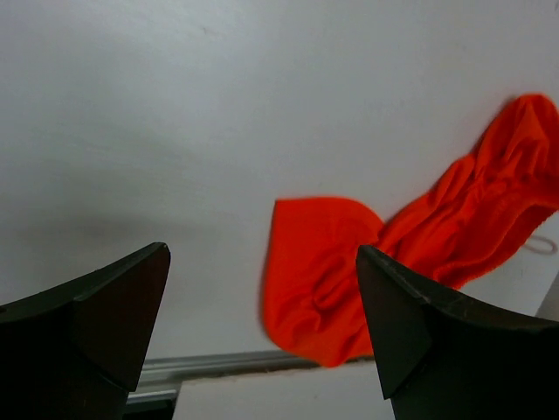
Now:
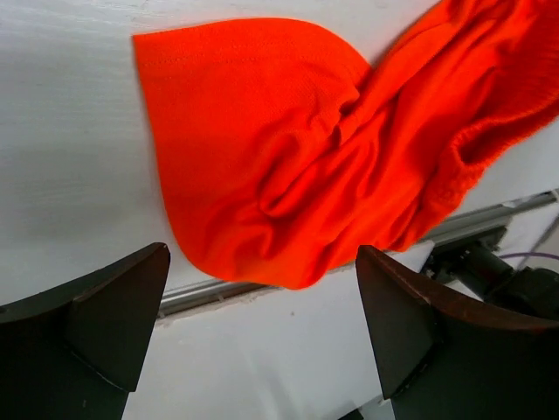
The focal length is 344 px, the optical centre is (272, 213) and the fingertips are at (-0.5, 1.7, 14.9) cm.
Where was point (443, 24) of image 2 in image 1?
[424, 207]
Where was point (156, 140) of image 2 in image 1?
[270, 252]
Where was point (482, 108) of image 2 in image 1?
[451, 255]
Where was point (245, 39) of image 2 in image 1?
[325, 206]
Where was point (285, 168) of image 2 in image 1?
[332, 277]
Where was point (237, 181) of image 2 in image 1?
[303, 281]
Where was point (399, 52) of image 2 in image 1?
[401, 219]
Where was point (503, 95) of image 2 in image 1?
[462, 249]
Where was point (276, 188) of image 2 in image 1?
[325, 289]
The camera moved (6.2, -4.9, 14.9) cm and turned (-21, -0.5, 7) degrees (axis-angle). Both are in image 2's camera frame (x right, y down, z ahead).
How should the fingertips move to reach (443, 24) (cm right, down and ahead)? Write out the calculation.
Same point in image 1: (424, 207)
Lens distortion: small, but the parallax is too slight for a reliable depth
Estimated depth ~ 22.7 cm
Right of the camera ~ 11.4 cm
Down from the camera ~ -12.6 cm
Offset = (right, down, depth) - fingertips = (11.4, -12.6, 22.7) - (-0.5, 1.7, 14.9) = (11.9, -14.3, 7.8) cm
Would closing now pinch that exact spot? no
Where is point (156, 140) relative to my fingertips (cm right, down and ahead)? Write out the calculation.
Same point in image 1: (270, 252)
Lens distortion: small
Corrected for the turn = (270, 252) rotated by (21, 0.5, -7) degrees = (270, 124)
Parallax in x = 270 - 156 = 114 px
Pixels from centre = 270 - 272 = -2 px
Depth = (focal length * move right - pixels from centre * move ahead) / parallax = (344 * 6.2 - (-2) * 14.9) / 114 = (2132.8 - (-29.8)) / 114 = 2162.6 / 114 = 19.0 cm
Right of the camera = (x - centre x) * depth / focal length = (156 - 272) * 19.0 / 344 = -6.4 cm
Down from the camera = (y - centre y) * depth / focal length = (140 - 213) * 19.0 / 344 = -4.0 cm
Offset = (right, down, depth) - fingertips = (-6.4, -4.0, 19.0) - (-0.5, 1.7, 14.9) = (-5.9, -5.7, 4.1) cm
Would closing now pinch that exact spot? no
